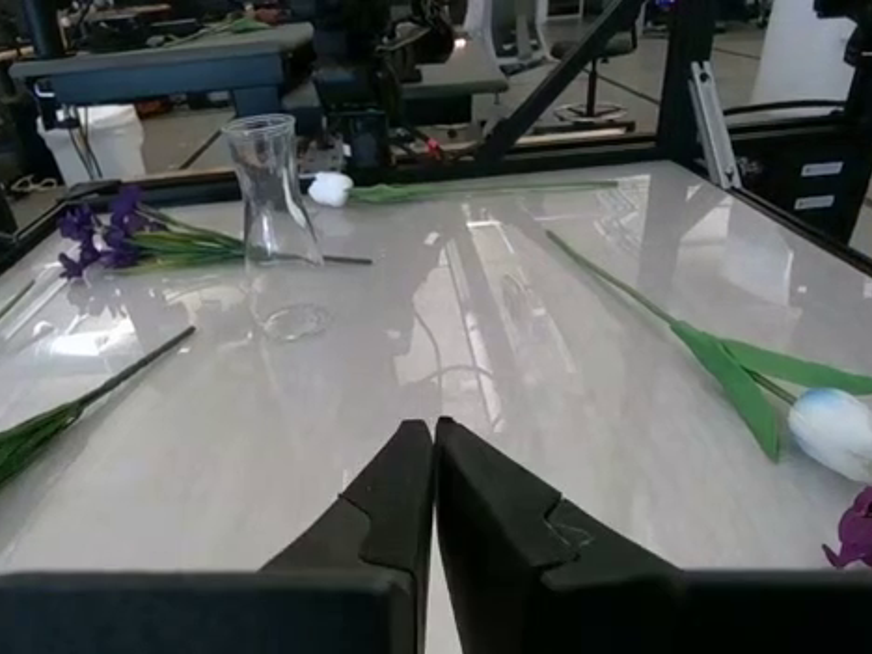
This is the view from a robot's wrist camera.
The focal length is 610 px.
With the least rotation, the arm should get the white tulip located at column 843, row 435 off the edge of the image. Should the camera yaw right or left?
left

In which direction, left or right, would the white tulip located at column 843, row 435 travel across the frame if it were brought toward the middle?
left

